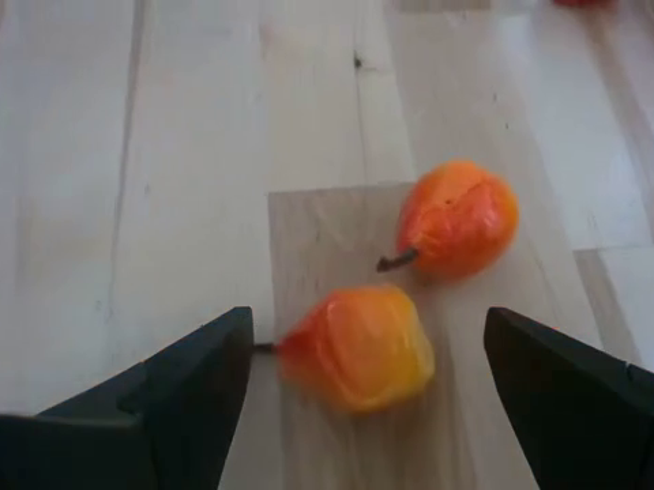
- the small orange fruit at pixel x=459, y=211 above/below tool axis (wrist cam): Up by 1.1 inches.
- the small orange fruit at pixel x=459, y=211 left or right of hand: Right.
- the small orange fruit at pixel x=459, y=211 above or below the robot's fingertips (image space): Above.
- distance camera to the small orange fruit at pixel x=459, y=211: 4.2 inches.
